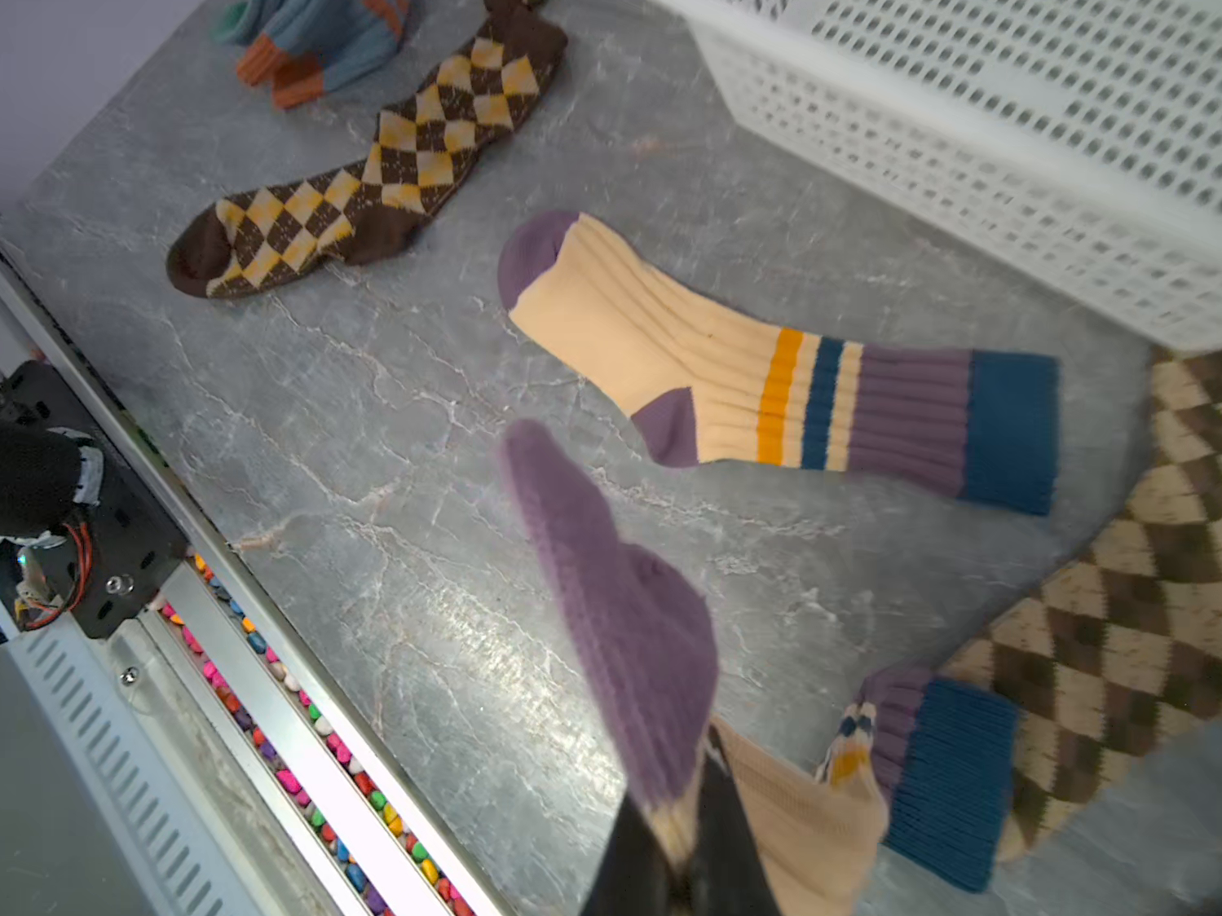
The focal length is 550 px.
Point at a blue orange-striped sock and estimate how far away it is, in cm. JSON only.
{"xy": [319, 18], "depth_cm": 36.6}
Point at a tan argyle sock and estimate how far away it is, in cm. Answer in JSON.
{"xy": [1171, 584], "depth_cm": 24.3}
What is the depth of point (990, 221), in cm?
25.7
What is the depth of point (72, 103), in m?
0.434
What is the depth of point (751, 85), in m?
0.283
